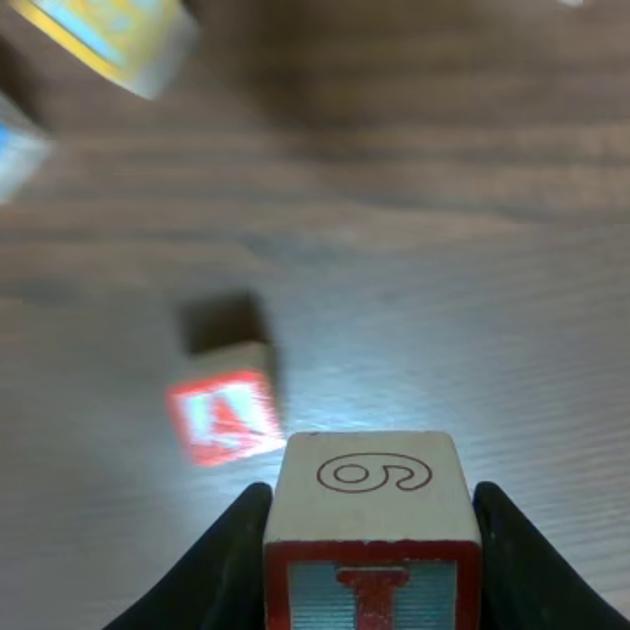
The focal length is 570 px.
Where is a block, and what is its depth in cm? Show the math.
Pixel: (371, 527)
Endpoints: (266, 531), (478, 531)
Apparent size = 478 − 266 = 212 px
Real size ≈ 2.8 cm
Distance = focal length × real size / apparent size = 570 × 2.8 / 212 = 7.5 cm
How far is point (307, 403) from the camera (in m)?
0.216
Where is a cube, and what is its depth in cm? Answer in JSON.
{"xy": [126, 35], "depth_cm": 15.3}
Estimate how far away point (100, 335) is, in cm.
20.2
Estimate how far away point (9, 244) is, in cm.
19.2
